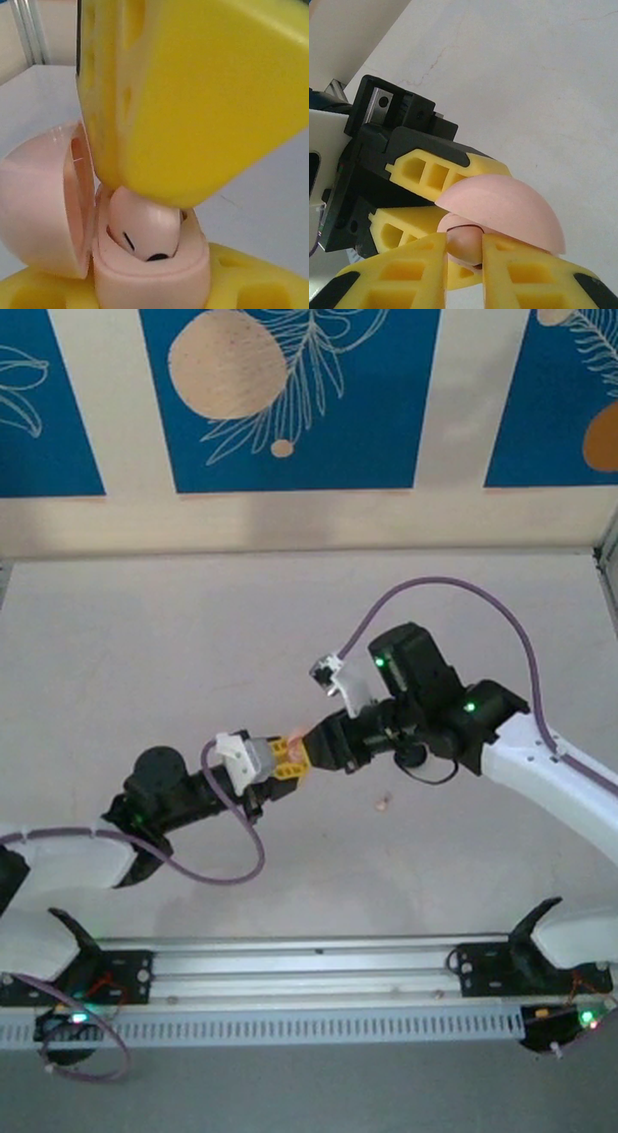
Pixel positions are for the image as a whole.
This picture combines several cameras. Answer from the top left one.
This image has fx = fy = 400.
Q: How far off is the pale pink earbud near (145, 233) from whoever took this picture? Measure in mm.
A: 63 millimeters
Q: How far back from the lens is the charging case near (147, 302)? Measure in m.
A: 0.061 meters
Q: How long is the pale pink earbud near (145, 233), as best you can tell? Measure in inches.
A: 0.5 inches
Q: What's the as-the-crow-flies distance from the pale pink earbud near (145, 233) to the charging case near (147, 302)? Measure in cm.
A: 1.0 centimeters
